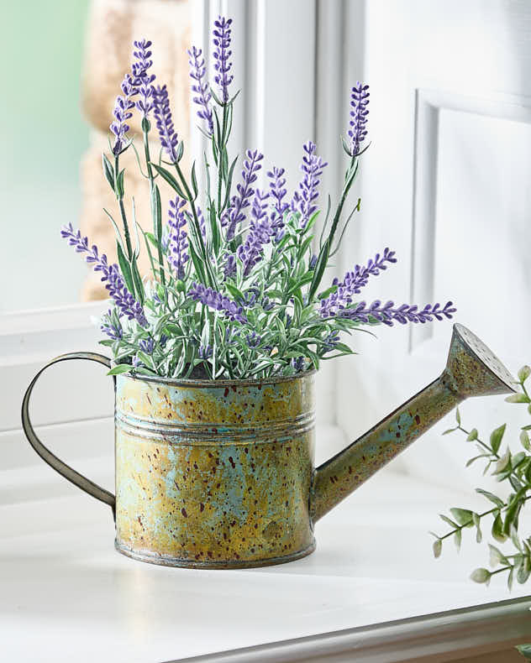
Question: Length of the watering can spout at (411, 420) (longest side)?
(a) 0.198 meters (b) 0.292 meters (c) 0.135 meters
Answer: c

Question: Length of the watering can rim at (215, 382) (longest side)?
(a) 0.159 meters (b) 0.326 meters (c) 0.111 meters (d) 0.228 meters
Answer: c

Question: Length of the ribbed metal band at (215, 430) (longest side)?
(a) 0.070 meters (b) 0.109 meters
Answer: b

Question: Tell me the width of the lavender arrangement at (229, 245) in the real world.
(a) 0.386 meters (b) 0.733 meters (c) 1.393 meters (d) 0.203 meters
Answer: d

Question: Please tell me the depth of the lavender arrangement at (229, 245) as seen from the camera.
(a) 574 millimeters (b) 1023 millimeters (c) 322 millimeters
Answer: b

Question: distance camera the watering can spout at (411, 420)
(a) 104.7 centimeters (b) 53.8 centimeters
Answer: a

